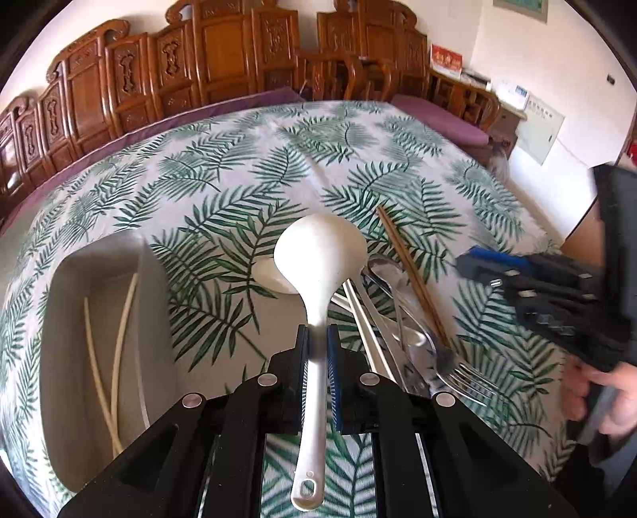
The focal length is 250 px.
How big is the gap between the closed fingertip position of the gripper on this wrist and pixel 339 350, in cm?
3.4

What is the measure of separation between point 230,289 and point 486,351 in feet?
0.757

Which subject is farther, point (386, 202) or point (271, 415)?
point (386, 202)

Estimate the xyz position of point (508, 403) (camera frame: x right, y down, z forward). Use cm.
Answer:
(16.7, 11.6, 14.1)

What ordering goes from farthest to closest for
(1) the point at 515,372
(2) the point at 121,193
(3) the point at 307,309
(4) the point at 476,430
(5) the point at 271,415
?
1. (2) the point at 121,193
2. (1) the point at 515,372
3. (3) the point at 307,309
4. (5) the point at 271,415
5. (4) the point at 476,430

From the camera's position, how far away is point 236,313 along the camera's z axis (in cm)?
18.3

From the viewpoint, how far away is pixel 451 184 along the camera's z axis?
317 millimetres

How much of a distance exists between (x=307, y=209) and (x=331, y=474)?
240 mm

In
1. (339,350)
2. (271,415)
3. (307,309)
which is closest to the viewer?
(271,415)

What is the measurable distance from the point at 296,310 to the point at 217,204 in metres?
0.161

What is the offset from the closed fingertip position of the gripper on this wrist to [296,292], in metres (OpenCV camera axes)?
(-0.017, -0.018, 0.067)

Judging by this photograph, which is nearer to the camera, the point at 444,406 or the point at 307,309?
the point at 444,406

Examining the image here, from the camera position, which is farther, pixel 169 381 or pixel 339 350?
pixel 169 381

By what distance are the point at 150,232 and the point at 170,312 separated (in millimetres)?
114

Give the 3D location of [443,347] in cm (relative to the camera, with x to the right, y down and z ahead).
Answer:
(9.7, 5.9, 16.6)

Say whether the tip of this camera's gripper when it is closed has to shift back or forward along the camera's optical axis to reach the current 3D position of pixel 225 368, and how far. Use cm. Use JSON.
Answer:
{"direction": "forward", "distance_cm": 2.7}

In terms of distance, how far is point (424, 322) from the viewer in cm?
18.0

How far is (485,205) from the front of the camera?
0.298m

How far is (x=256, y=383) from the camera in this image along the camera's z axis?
77mm

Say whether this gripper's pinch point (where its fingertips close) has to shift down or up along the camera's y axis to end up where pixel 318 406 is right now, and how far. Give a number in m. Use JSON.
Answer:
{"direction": "down", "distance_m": 0.031}

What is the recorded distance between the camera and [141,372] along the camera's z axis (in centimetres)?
10.0

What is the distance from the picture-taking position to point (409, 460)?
0.044 meters

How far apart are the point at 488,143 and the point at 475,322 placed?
3.706ft

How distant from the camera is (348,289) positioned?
18.5cm

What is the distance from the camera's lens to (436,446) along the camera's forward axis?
0.167 ft

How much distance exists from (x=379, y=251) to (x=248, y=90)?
1.086m

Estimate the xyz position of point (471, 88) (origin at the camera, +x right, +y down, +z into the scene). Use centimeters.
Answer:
(78.0, -93.0, 79.7)
